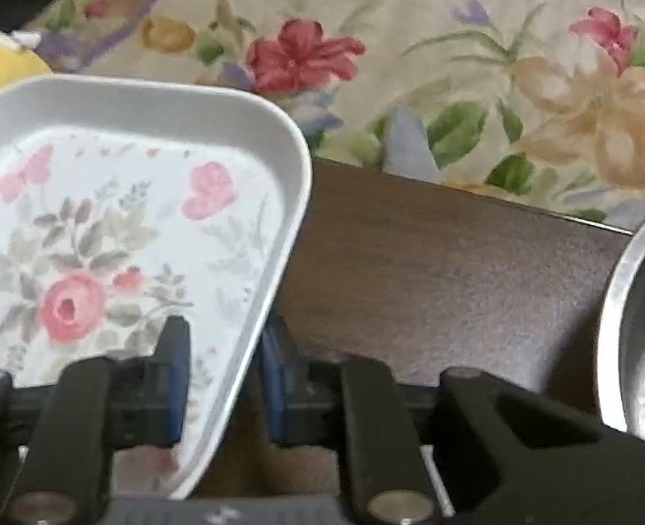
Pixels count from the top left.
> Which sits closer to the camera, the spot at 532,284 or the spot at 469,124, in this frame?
The spot at 532,284.
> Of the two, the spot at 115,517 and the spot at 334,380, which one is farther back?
The spot at 334,380.
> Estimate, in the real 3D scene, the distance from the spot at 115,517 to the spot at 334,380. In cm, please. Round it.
6 cm.
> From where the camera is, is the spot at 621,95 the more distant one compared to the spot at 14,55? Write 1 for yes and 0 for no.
1
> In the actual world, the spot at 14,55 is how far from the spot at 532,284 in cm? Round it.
50 cm.
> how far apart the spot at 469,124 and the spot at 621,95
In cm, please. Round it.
20 cm.
